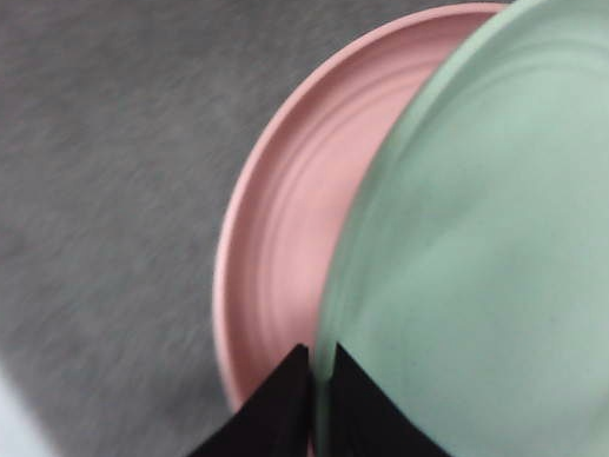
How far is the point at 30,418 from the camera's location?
0.192 metres

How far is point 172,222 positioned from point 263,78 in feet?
0.219

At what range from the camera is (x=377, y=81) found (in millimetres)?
197

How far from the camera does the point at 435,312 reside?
0.118 m

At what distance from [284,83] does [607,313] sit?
0.140 m

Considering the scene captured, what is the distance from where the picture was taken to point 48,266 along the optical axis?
0.640 feet

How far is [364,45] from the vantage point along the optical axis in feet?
0.594

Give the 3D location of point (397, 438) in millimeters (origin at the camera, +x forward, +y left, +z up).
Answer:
(80, -14, -32)

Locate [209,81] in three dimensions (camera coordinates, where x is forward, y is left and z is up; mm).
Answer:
(208, 37, 57)

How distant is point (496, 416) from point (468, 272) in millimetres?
41

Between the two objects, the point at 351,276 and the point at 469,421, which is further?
the point at 469,421

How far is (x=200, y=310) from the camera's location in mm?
205

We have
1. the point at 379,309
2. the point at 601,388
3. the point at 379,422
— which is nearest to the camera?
the point at 379,422

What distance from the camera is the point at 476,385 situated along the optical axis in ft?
0.419

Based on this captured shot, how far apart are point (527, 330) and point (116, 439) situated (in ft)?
0.496

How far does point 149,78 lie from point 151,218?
2.09 inches

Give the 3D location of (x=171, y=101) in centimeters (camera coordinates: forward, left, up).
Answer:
(20.5, 5.1, 4.8)

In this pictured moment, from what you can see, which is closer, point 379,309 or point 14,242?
point 379,309

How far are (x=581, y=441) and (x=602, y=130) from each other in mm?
85

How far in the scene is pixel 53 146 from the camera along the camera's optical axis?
196 mm

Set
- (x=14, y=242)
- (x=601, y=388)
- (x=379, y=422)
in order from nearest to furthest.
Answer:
(x=379, y=422) < (x=601, y=388) < (x=14, y=242)

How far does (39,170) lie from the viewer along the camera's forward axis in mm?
195

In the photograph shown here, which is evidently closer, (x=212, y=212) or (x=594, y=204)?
(x=594, y=204)
